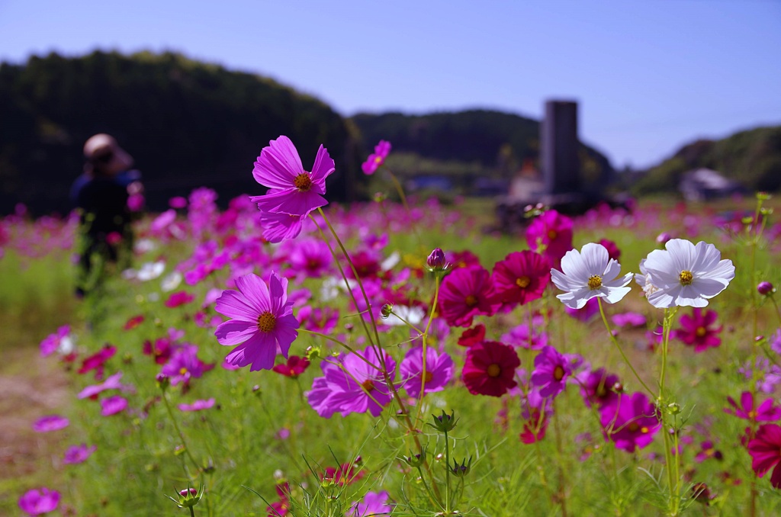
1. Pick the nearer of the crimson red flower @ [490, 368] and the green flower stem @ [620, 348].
The green flower stem
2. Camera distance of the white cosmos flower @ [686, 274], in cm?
60.6 centimeters
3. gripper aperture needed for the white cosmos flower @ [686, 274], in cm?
7.3 centimeters
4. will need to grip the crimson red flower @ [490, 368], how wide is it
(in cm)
6.1 centimeters
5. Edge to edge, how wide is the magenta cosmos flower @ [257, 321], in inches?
2.8 inches
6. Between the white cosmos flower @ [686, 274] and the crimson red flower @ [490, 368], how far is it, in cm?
22.2 centimeters
